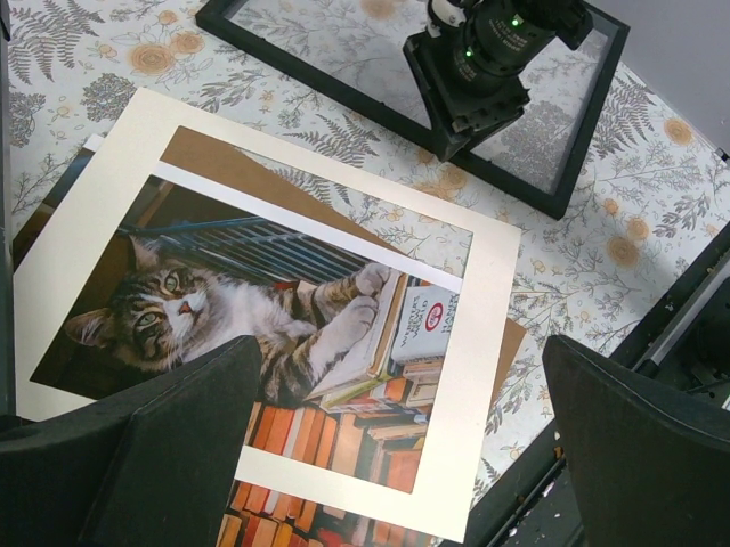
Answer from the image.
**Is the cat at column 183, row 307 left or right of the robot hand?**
My answer: left.

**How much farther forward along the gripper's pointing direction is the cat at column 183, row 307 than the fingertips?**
Roughly 0.162 m.

